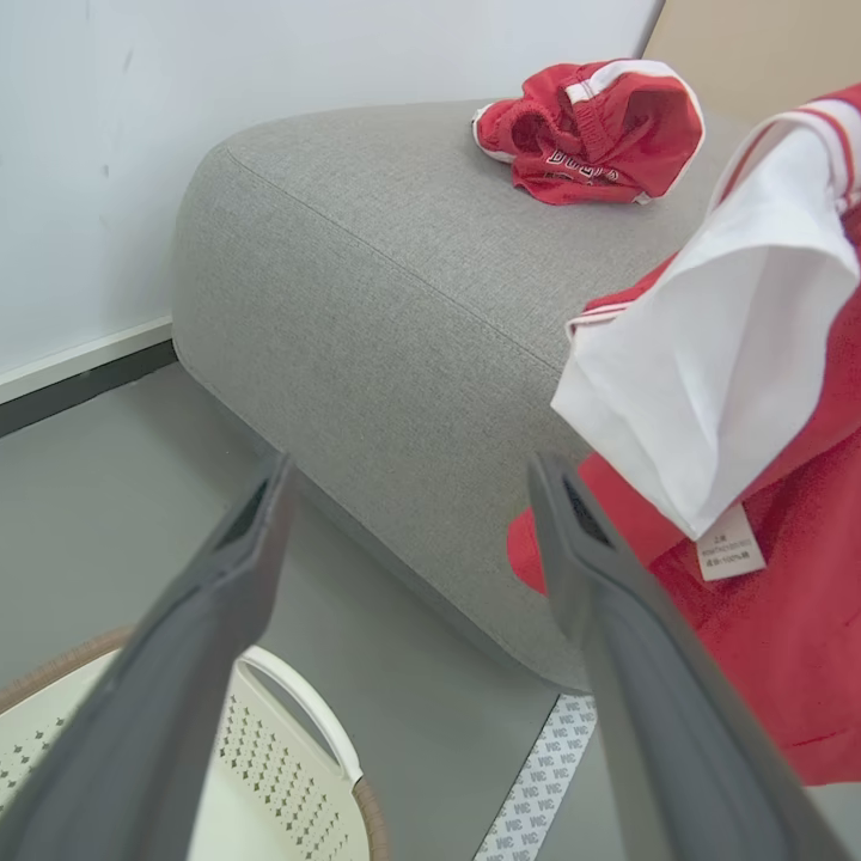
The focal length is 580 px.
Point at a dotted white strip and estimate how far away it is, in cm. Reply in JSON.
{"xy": [519, 829], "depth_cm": 47.2}
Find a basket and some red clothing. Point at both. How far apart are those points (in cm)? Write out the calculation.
Basket: pixel (286, 805), depth ≈ 40.9 cm
Red clothing: pixel (599, 133), depth ≈ 44.4 cm
Offset across the image ≈ 55.1 cm
Depth offset = 44.4 - 40.9 = 3.5 cm
Total distance = sqrt(offset across the image^2 + depth offset^2) = sqrt(55.1^2 + 3.5^2) = 55.2 cm
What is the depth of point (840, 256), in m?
0.16
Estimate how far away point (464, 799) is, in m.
0.48
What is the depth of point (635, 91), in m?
0.42
